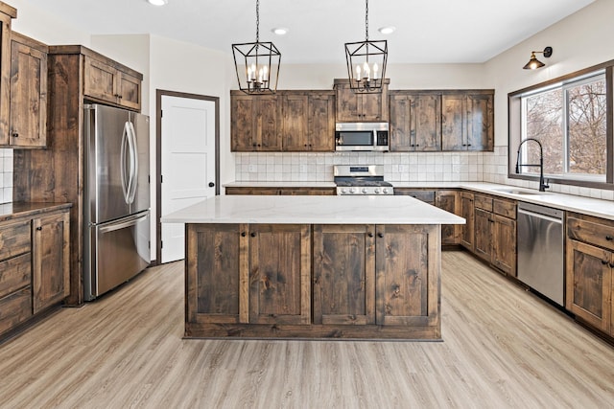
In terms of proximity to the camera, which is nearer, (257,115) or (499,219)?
(499,219)

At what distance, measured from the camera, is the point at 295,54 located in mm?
5602

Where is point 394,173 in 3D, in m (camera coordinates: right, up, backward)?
(1.32, 0.46, -6.31)

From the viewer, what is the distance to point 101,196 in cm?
363

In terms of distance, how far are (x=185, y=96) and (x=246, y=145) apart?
44.9 inches

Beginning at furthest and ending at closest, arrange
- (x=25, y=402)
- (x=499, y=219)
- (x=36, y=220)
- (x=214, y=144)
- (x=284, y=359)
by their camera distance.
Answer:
(x=214, y=144) → (x=499, y=219) → (x=36, y=220) → (x=284, y=359) → (x=25, y=402)

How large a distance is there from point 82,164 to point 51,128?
39cm

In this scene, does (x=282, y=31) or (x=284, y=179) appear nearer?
(x=282, y=31)

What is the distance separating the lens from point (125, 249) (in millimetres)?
4039

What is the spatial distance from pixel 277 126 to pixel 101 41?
93.5 inches

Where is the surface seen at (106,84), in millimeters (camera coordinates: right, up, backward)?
(-1843, 1099, -3844)

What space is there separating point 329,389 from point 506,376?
999mm

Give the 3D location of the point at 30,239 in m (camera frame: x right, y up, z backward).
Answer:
(-1.98, -0.25, -3.00)

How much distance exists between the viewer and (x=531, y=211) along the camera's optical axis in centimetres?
374

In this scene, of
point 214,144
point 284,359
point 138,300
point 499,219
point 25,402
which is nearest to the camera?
point 25,402

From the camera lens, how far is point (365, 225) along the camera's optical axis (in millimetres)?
2768

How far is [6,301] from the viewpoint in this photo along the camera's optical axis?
9.03ft

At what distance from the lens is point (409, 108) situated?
5.93 meters

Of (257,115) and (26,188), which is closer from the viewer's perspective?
(26,188)

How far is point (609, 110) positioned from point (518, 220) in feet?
3.89

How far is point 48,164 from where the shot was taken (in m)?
3.51

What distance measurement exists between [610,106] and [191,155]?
434cm

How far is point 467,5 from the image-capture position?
12.7ft
